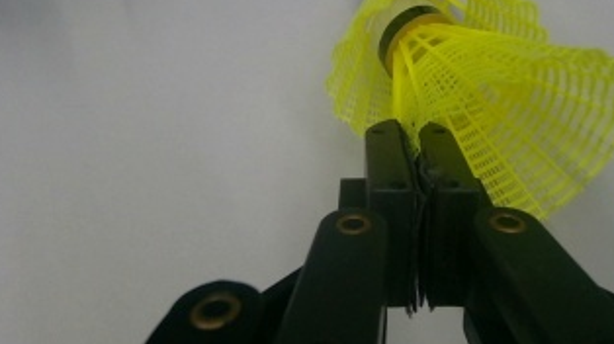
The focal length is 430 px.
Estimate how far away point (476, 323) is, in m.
0.07
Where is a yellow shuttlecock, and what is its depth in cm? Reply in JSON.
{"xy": [446, 59], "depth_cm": 10.6}
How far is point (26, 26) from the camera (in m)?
0.19
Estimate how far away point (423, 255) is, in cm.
7.9
